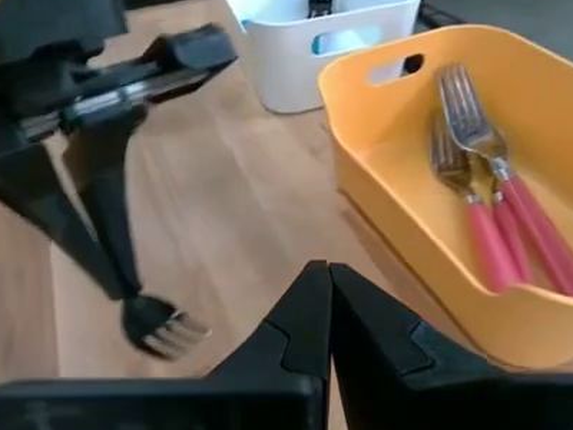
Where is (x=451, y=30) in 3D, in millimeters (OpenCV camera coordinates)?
(112, -125, 309)

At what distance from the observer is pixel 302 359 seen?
0.206ft

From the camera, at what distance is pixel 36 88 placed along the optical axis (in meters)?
0.169

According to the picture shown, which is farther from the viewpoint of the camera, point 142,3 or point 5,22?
point 142,3

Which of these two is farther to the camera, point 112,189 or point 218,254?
point 218,254

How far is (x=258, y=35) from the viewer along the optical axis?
1.086ft

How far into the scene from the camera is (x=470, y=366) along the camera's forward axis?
0.061 m

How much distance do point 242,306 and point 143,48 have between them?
13.19 inches

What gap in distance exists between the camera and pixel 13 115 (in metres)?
0.170

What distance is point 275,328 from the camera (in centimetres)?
7.2

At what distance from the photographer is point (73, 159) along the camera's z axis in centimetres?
19.6

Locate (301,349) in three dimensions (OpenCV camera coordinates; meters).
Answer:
(0.002, 0.019, 0.066)

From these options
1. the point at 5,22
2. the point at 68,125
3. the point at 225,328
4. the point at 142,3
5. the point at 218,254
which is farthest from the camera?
the point at 142,3

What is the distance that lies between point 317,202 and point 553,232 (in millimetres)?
140

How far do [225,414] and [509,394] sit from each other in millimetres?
22

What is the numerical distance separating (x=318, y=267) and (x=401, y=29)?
0.987 feet

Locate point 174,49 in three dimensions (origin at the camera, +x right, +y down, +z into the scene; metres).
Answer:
(-0.048, -0.071, 0.198)

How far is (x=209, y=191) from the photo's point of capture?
0.324 meters

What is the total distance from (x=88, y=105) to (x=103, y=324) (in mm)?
126

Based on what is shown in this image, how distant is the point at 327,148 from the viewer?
0.352 meters

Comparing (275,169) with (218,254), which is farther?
(275,169)

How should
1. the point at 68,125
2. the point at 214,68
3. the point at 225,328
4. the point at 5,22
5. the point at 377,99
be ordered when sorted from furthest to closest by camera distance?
the point at 377,99 → the point at 225,328 → the point at 214,68 → the point at 68,125 → the point at 5,22

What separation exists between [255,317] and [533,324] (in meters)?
0.134
